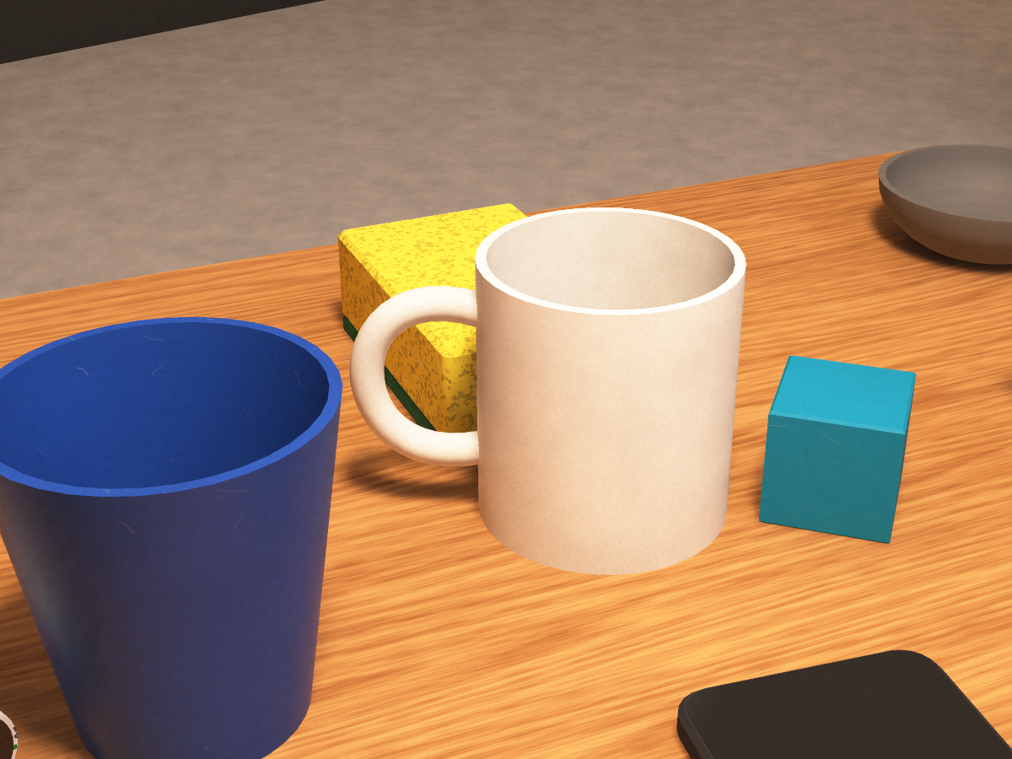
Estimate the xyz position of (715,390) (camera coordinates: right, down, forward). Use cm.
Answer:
(5.7, 0.3, 40.6)

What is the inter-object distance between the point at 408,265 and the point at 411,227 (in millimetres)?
35

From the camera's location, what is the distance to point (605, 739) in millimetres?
359

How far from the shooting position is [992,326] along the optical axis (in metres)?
0.56

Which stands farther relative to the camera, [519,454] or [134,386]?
[519,454]

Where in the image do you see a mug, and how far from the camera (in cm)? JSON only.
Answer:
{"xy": [584, 386], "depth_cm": 39.2}

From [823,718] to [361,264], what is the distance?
0.787 feet

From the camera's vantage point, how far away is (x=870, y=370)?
44.6cm

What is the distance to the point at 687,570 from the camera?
42.1 cm

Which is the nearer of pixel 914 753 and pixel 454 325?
pixel 914 753

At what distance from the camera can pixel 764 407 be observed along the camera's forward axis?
0.50 m

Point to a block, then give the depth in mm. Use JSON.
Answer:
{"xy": [837, 448], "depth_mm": 423}

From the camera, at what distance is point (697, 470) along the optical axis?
41.3 centimetres

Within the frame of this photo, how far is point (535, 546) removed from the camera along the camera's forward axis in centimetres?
42.2

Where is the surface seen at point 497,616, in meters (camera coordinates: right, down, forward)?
(-0.002, 0.064, 0.402)

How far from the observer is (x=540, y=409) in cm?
40.1

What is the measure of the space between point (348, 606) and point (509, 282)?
0.11 meters

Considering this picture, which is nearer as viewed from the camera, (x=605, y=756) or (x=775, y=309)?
(x=605, y=756)

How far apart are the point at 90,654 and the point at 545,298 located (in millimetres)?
185
